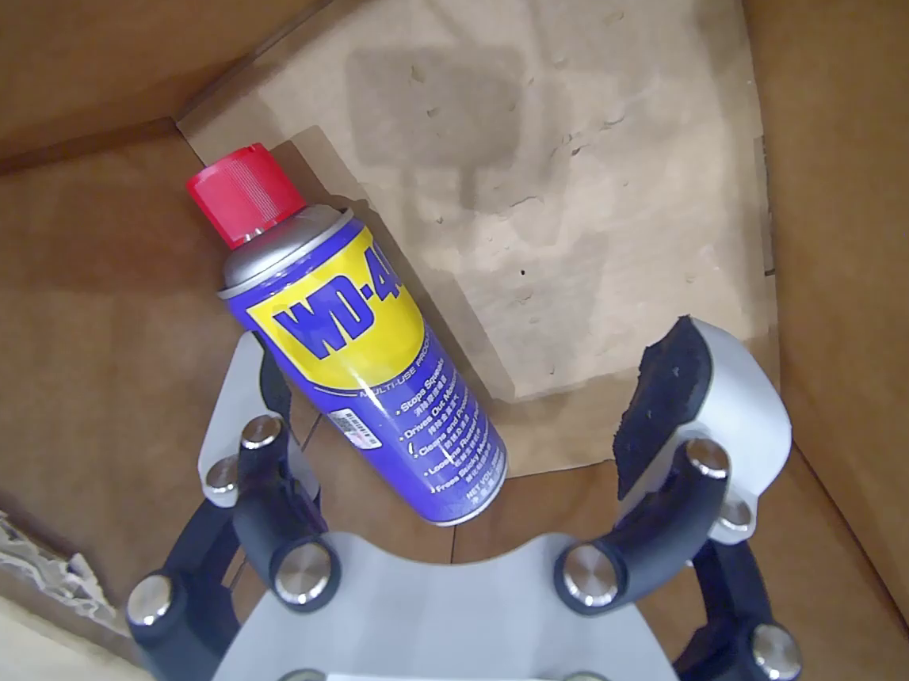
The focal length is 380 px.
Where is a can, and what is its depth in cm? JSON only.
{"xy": [313, 283], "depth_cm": 13.2}
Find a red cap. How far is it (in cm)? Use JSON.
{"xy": [242, 193], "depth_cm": 13.0}
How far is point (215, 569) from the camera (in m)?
0.076
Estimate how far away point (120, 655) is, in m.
0.094
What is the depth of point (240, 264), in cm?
13.2
